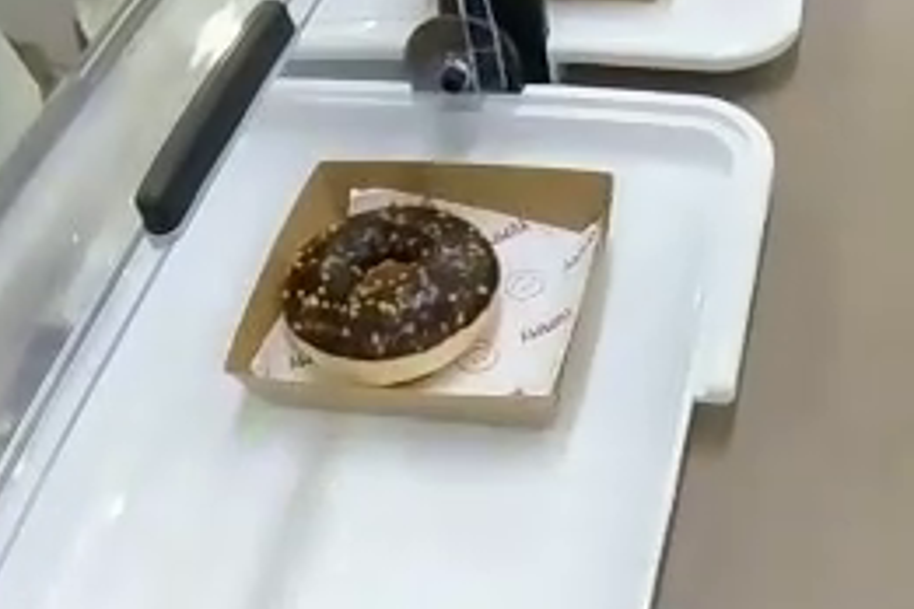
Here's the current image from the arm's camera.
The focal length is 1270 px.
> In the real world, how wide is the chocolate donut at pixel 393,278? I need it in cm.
9.6 cm
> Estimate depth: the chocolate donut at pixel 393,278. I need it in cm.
Estimated at 55.1 cm.
